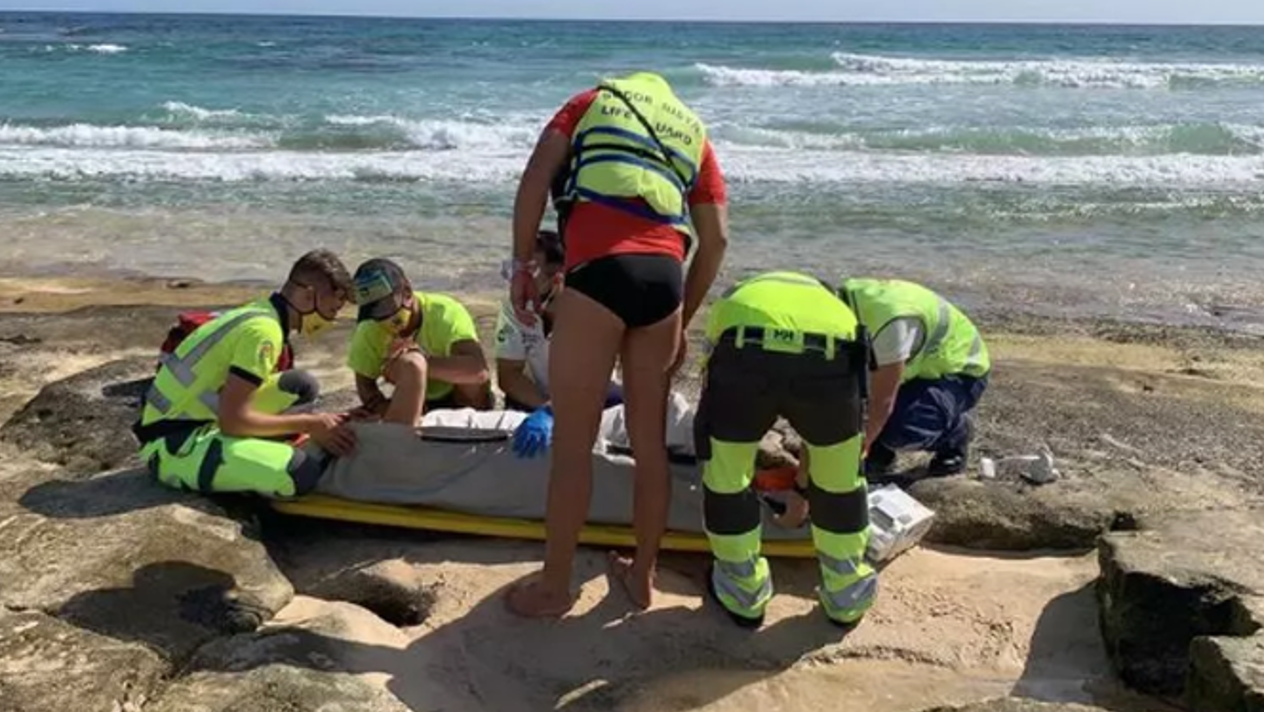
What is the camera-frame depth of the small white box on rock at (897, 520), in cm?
427.3
